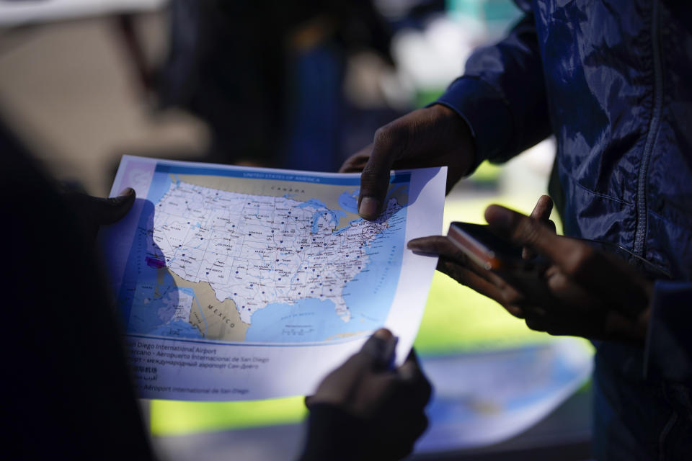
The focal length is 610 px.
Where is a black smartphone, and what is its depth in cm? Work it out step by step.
Position in the image: (491, 249)
Opposite edges: (449, 230), (540, 271)
Size in pixels = √((540 − 449)² + (271 − 230)²) = 100 px
Real size ≈ 7.7 cm
Depth = focal length × real size ÷ size in pixels = 610 × 7.7 ÷ 100 = 47.0 cm
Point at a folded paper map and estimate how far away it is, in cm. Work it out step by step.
Position in the image: (261, 274)
Opposite edges: (114, 294), (431, 257)
Size in pixels = √((431 − 114)² + (294 − 257)²) = 319 px
Real size ≈ 27.9 cm
Depth = focal length × real size ÷ size in pixels = 610 × 27.9 ÷ 319 = 53.4 cm
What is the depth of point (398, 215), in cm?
55.3
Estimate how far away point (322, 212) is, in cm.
56.8
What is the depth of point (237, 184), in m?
0.60
